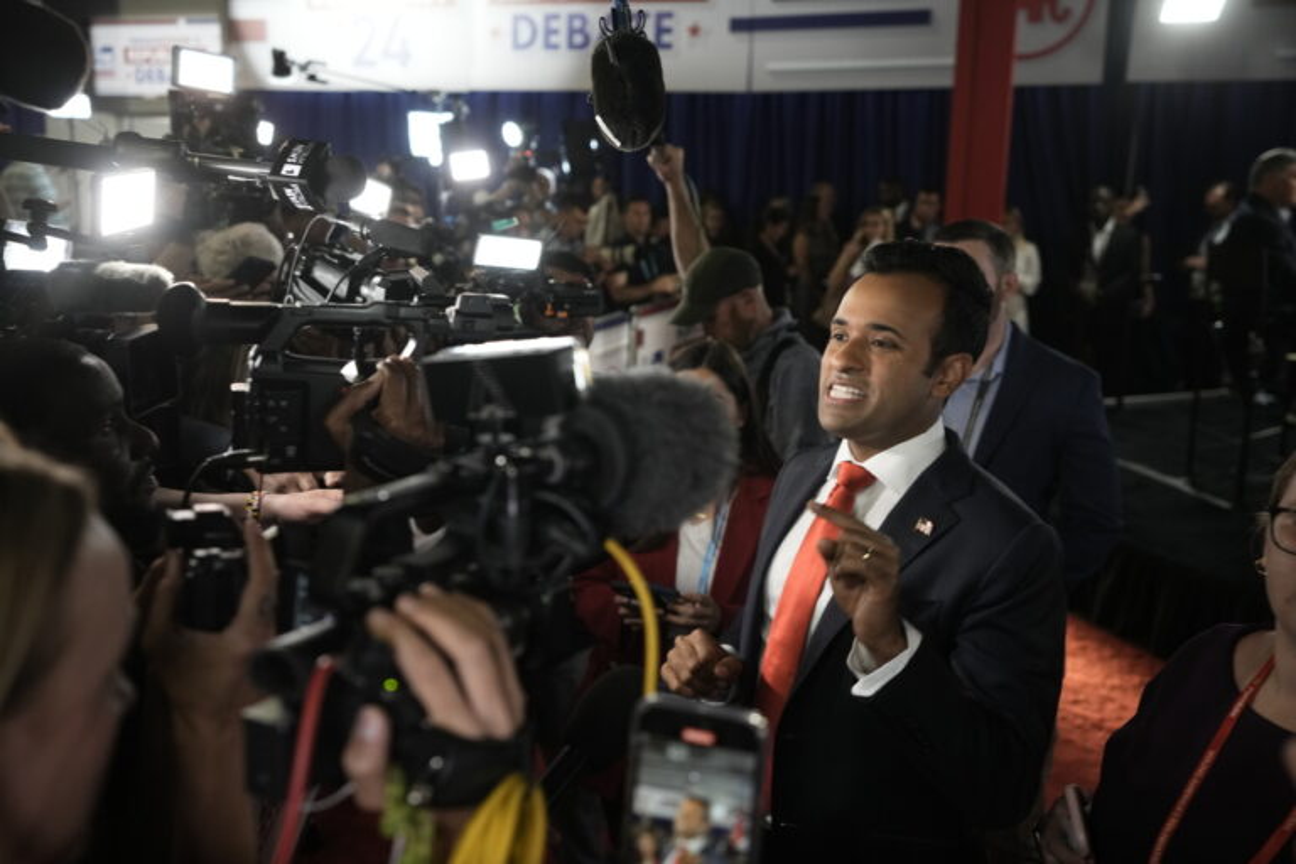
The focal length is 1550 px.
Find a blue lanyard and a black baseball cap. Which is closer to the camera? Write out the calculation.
Blue lanyard: at (712, 549), depth ≈ 230.9 cm
Black baseball cap: at (714, 282), depth ≈ 340.0 cm
Comparison: 230.9 < 340.0
Closer to the camera: blue lanyard
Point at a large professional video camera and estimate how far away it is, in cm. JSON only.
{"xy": [490, 539], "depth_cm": 109.1}
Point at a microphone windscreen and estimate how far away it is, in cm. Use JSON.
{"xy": [660, 449], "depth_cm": 111.0}
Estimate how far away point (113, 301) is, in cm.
220.8
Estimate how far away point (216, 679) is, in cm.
128.8
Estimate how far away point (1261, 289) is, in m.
4.513
